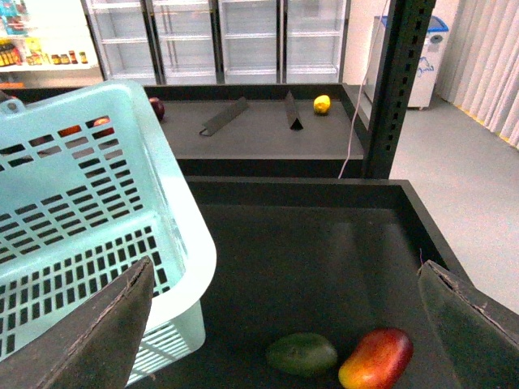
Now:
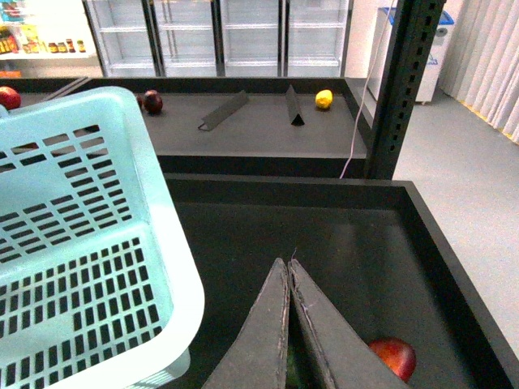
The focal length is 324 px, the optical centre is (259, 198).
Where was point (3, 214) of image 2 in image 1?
[22, 205]
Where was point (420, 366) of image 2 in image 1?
[418, 354]
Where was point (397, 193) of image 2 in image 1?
[394, 192]
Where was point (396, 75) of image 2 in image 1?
[390, 78]
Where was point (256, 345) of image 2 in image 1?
on the gripper
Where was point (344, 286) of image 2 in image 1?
[343, 280]
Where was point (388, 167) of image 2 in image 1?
[384, 167]
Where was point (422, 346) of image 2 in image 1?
[419, 335]
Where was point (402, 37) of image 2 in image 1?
[394, 42]
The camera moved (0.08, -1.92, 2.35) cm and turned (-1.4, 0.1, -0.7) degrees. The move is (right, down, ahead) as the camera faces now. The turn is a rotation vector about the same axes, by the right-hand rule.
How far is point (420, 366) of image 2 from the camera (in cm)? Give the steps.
In image 1: (418, 354)
Lens distortion: small
Corrected for the turn = (418, 354) rotated by (1.4, -0.1, 0.7) degrees = (414, 346)
Disparity in y = 346 − 366 = -20 px
Pixels from centre = 346 − 198 = 148 px
Depth = (focal length × move down − pixels from centre × move ahead) / disparity = (324 × (-1.92) − 148 × 2.35) / (-20) = (-622.08 − 347.8) / (-20) = -969.88 / (-20) = 48.5 cm
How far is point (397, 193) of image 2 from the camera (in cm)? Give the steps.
In image 1: (394, 192)
Lens distortion: small
Corrected for the turn = (394, 192) rotated by (1.4, -0.1, 0.7) degrees = (394, 186)
Disparity in y = 186 − 193 = -7 px, too small to triangulate
Depth by eye ≈ 76.2 cm
